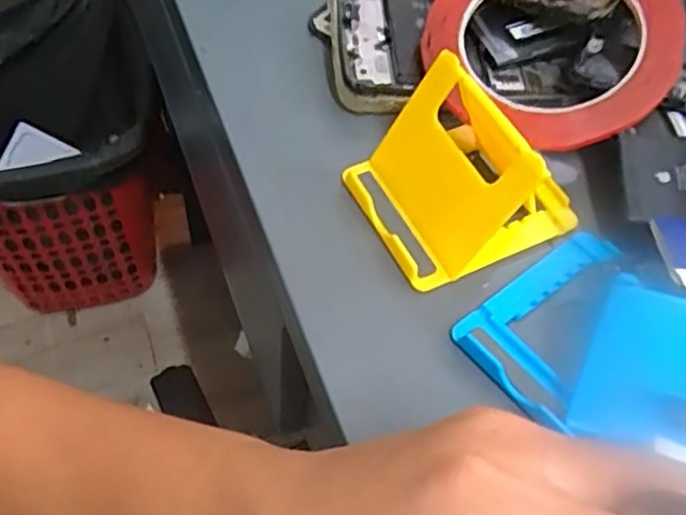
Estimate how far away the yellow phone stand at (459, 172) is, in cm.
28.8
